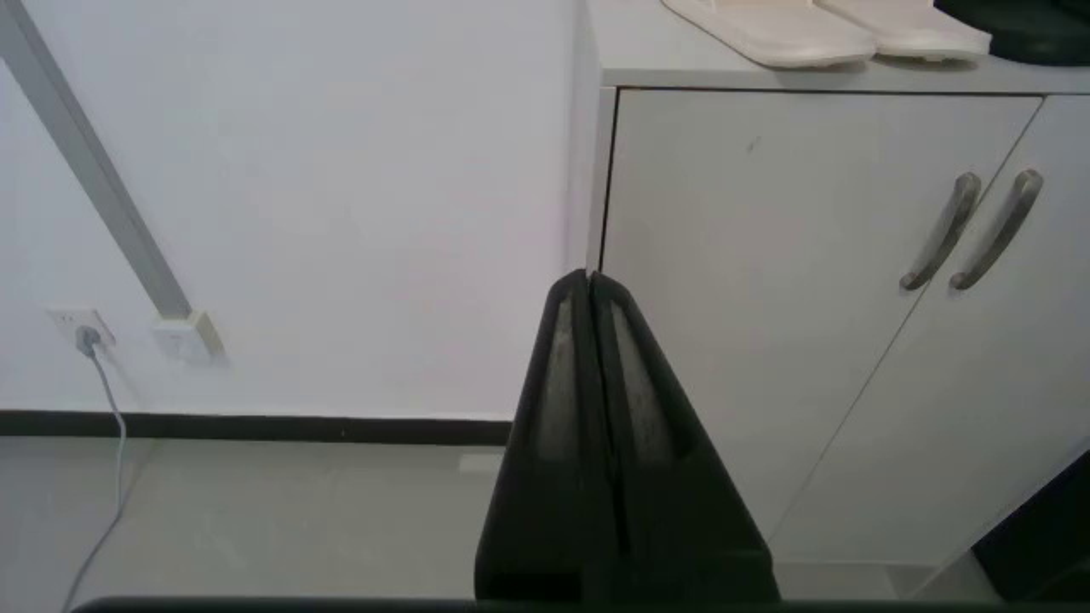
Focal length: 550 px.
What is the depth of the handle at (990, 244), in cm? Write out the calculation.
Physical size ~ 9.2 cm
Edge pixels: (961, 289), (1037, 172)
Size in the image = sqrt((1037 - 961)**2 + (289 - 172)**2) = 140 px
Depth = focal length * physical size / size in the image = 550 * 9.2 / 140 = 36.1 cm
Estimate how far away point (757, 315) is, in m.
0.433
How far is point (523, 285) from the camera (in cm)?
76.7
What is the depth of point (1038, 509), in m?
0.774
